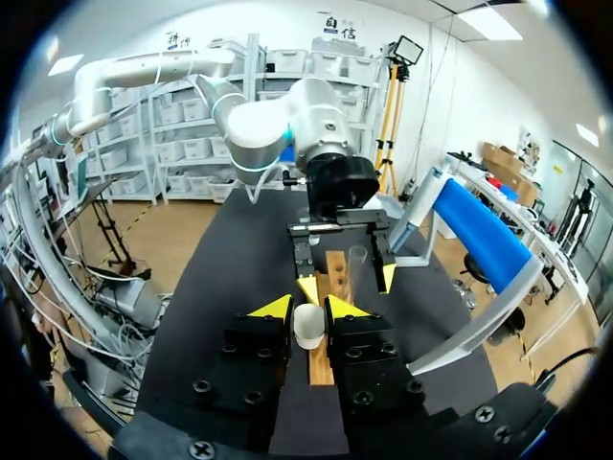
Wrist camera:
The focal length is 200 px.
In terms of distance to the camera, between the spot at (236, 282) and the spot at (418, 167) the larger belongs to the spot at (418, 167).
In terms of distance to the camera, between the spot at (451, 178) and the spot at (212, 192) the larger belongs to the spot at (212, 192).
In terms of distance to the camera, between the spot at (357, 232) and the spot at (138, 233) the larger belongs to the spot at (138, 233).
Seen from the camera, the spot at (413, 310) lies at a depth of thirty-seven centimetres.
